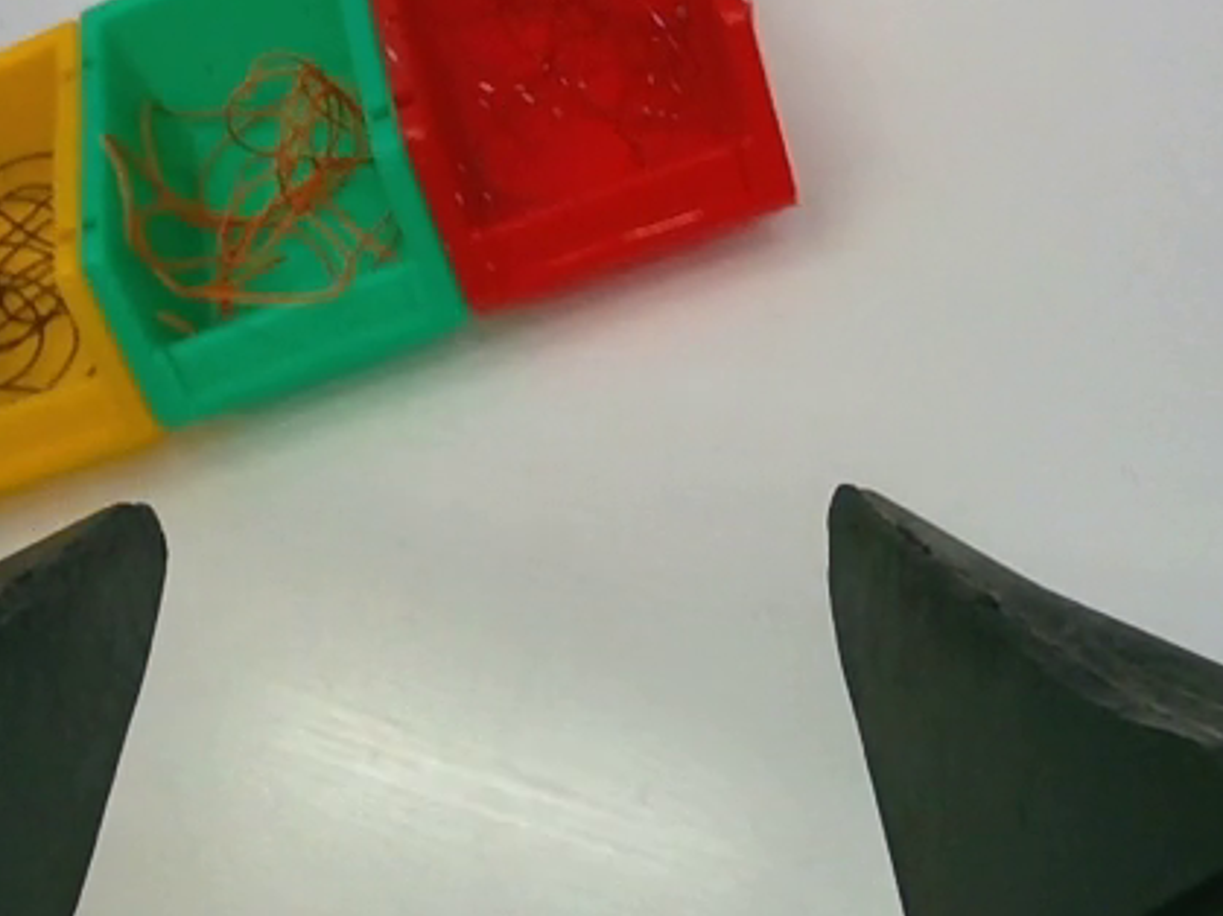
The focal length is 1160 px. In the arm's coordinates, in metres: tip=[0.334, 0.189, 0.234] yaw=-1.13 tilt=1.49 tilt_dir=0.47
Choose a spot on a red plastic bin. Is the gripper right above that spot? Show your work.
Red plastic bin: pixel (588, 118)
Where the gripper would land: (735, 864)
Gap right in the picture: about -0.026 m
Gap up in the picture: about 0.276 m
Picture right, in the arm's axes = (cos(yaw), sin(yaw)) = (cos(-1.13), sin(-1.13)) = (0.427, -0.904)
Picture up, in the arm's axes = (-sin(yaw), cos(yaw)) = (0.904, 0.427)
Move = gap right * picture right + gap up * picture up = -0.026 * (0.427, -0.904) + 0.276 * (0.904, 0.427) = (0.238, 0.141) m
New position = tip + move = (0.334, 0.189) + (0.238, 0.141) = (0.572, 0.330) m
Length of the move = sqrt(0.238^2 + 0.141^2) = 0.277 m
Lined up (within 0.02 m)? 0.277 >= 0.02, so no
